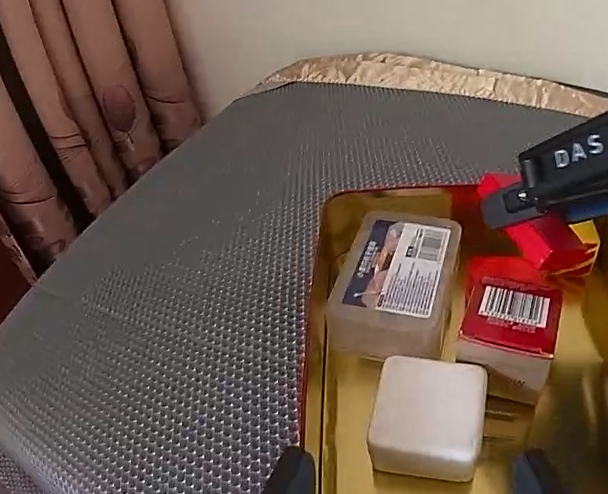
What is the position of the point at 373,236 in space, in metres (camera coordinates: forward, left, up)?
(0.289, -0.042, 0.007)

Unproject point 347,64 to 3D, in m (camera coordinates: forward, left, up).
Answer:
(0.614, -0.048, 0.245)

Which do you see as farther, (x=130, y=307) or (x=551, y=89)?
(x=551, y=89)

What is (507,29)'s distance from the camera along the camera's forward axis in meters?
0.521

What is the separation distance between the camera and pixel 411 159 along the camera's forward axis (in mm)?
428

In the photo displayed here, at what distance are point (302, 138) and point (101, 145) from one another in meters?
0.462

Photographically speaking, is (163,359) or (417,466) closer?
(417,466)

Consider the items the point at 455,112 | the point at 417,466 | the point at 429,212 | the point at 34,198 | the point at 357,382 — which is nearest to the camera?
the point at 417,466

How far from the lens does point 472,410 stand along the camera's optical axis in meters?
0.198

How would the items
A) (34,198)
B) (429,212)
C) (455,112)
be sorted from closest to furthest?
(429,212) → (455,112) → (34,198)

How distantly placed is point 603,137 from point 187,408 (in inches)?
10.04

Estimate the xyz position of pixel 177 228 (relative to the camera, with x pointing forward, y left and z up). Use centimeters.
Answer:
(41.3, 11.1, 1.8)

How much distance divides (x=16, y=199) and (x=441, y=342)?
686mm

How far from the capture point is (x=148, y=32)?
2.451 ft

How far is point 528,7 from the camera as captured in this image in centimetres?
48.6

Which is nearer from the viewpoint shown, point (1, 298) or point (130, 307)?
point (130, 307)

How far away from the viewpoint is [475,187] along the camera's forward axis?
29.6 centimetres

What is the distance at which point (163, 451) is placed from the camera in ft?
0.830

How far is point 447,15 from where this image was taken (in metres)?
0.554

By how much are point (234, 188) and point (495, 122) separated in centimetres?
26.7

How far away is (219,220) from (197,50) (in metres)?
0.551

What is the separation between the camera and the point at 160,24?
0.757 m

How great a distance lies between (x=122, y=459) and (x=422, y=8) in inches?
23.29
